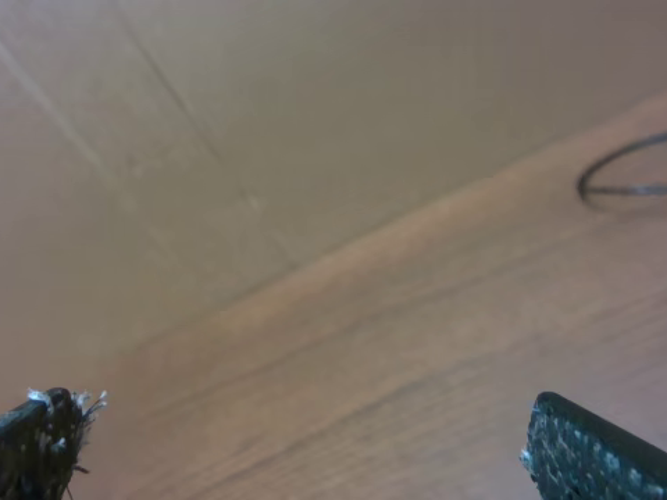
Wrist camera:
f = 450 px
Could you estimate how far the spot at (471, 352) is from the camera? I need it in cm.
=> It's roughly 36.8 cm from the lens.
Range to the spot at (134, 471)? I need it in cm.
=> Looks like 46.6 cm.
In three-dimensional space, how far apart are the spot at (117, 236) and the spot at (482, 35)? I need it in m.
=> Close to 0.507 m.
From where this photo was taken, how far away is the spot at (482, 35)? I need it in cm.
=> 47.8 cm, roughly.
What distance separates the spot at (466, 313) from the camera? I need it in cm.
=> The spot at (466, 313) sits about 40.2 cm away.
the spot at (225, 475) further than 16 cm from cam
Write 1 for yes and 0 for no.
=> 1
